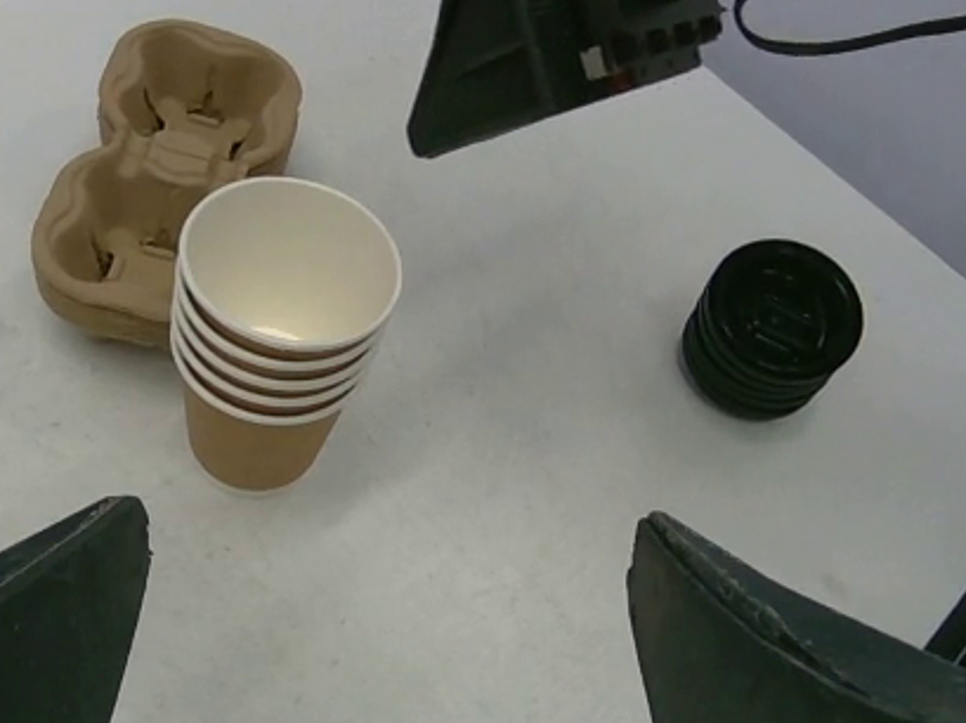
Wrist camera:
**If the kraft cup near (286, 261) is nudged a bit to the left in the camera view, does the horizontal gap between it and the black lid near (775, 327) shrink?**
no

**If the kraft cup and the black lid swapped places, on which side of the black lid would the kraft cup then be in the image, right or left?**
right

